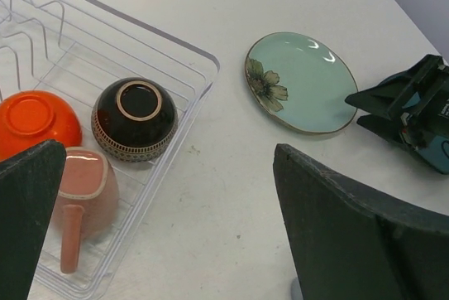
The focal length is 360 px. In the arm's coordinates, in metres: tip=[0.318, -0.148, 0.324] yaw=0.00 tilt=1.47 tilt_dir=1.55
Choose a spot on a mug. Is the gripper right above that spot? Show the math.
Mug: pixel (89, 195)
Going straight down, the gripper lands at: (117, 272)
Error right in the picture ≈ -0.037 m
Error up in the picture ≈ 0.042 m
Picture right, in the arm's axes = (cos(yaw), sin(yaw)) = (cos(0.00), sin(0.00)) = (1.000, 0.000)
Picture up, in the arm's axes = (-sin(yaw), cos(yaw)) = (0.000, 1.000)
Move = error right × picture right + error up × picture up = -0.037 × (1.000, 0.000) + 0.042 × (0.000, 1.000) = (-0.037, 0.042) m
Goal = tip + move = (0.318, -0.148) + (-0.037, 0.042) = (0.281, -0.106) m
Distance to move = √((-0.037)² + 0.042²) = 0.056 m
Lined up (within 0.02 m)? 0.056 ≥ 0.02, so no
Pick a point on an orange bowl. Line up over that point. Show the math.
Orange bowl: pixel (33, 117)
Going straight down, the gripper lands at: (117, 272)
Error right in the picture ≈ -0.112 m
Error up in the picture ≈ 0.137 m
Picture right, in the arm's axes = (cos(yaw), sin(yaw)) = (cos(0.00), sin(0.00)) = (1.000, 0.000)
Picture up, in the arm's axes = (-sin(yaw), cos(yaw)) = (0.000, 1.000)
Move = error right × picture right + error up × picture up = -0.112 × (1.000, 0.000) + 0.137 × (0.000, 1.000) = (-0.112, 0.137) m
Goal = tip + move = (0.318, -0.148) + (-0.112, 0.137) = (0.206, -0.011) m
Distance to move = √((-0.112)² + 0.137²) = 0.177 m
Lined up to begin with (within 0.02 m)? 0.177 ≥ 0.02, so no
